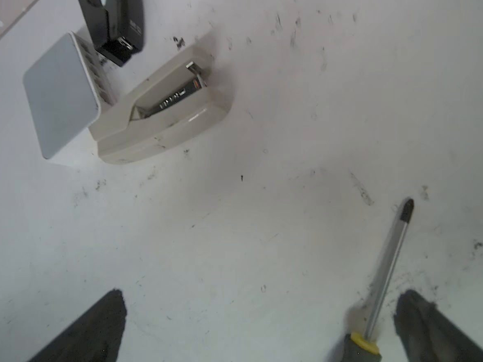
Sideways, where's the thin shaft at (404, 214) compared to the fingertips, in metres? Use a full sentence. Relative to the jaws, the side-to-side position of the thin shaft at (404, 214) is 0.081 m to the right.
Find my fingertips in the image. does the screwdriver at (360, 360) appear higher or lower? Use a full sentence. The screwdriver at (360, 360) is lower in the image.
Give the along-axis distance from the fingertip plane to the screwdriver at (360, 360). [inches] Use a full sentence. Depth-wise, along the approach, the screwdriver at (360, 360) lies in front of the fingers by 0.7 in.
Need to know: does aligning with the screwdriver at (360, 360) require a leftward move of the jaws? No.
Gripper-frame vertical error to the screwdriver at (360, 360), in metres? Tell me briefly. Shift 0.065 m down.
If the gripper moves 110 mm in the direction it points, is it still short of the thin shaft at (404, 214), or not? No.
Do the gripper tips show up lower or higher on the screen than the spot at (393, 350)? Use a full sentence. In the picture, the gripper tips appear higher than the spot at (393, 350).
